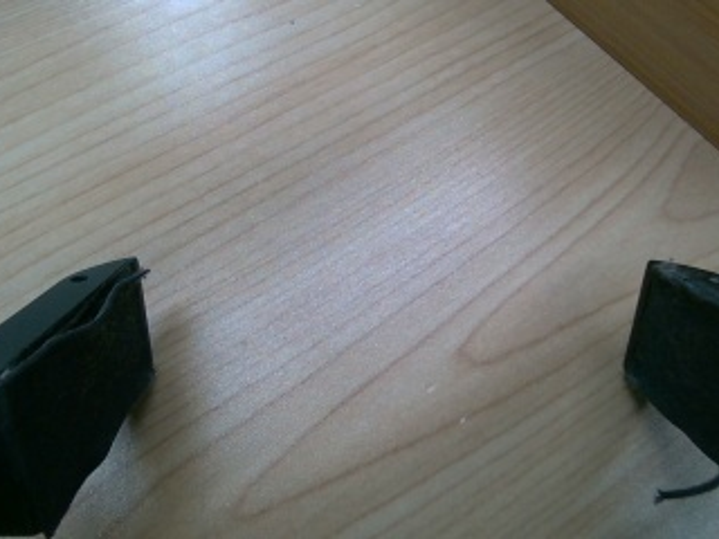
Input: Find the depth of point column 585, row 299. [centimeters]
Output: Looks like 10.8 centimeters.
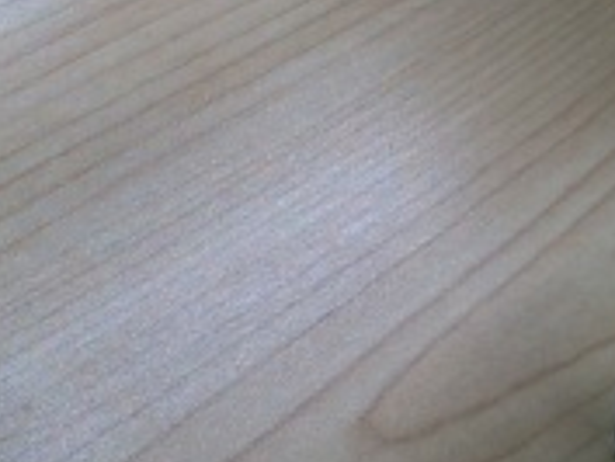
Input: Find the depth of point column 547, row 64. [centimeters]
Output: Looks like 13.6 centimeters.
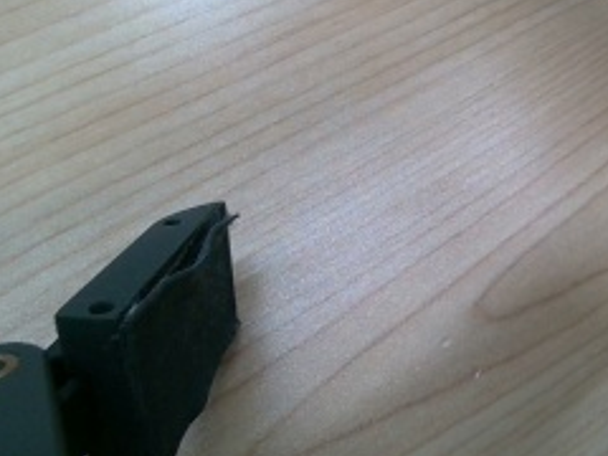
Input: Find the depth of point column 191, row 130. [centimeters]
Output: Looks like 12.9 centimeters.
